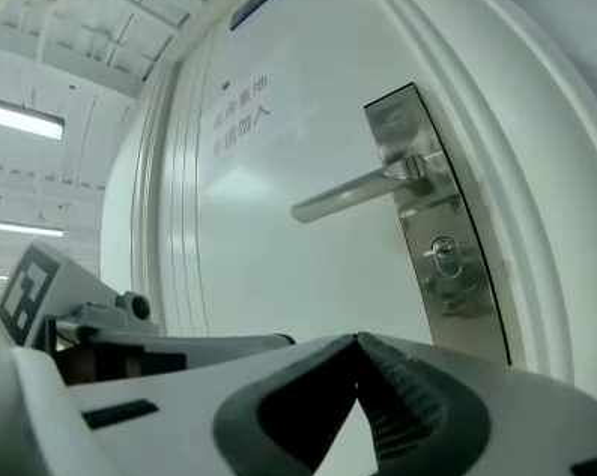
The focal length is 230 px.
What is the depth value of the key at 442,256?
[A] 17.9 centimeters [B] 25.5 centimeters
[A]
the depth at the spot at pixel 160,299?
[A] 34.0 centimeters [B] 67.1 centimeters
[B]
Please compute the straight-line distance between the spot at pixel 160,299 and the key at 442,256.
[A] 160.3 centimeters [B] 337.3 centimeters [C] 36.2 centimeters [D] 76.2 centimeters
[D]
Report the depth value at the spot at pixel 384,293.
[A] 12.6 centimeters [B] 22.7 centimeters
[B]
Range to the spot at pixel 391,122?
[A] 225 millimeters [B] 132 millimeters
[A]
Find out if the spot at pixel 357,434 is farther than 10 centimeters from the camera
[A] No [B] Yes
[B]
